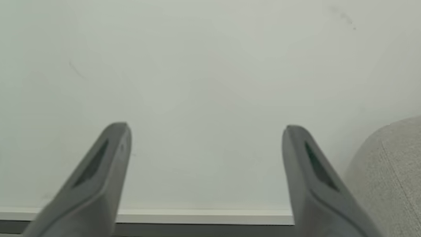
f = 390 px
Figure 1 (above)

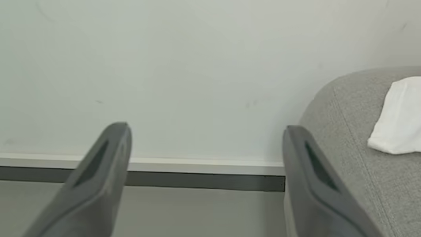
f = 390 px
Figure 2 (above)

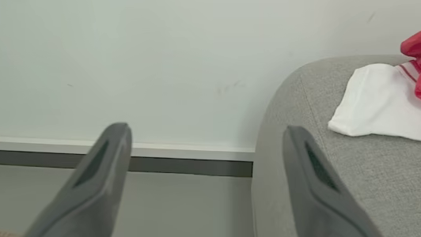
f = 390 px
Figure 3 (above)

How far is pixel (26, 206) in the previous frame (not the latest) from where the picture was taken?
The camera is 76.4 centimeters from pixel (26, 206) in the previous frame (not the latest).
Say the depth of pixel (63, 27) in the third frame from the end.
Around 60.8 centimeters.
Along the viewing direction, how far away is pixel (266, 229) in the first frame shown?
About 74.3 centimeters from the camera.
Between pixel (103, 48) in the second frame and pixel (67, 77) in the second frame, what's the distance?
Best guess: 9.4 centimeters.
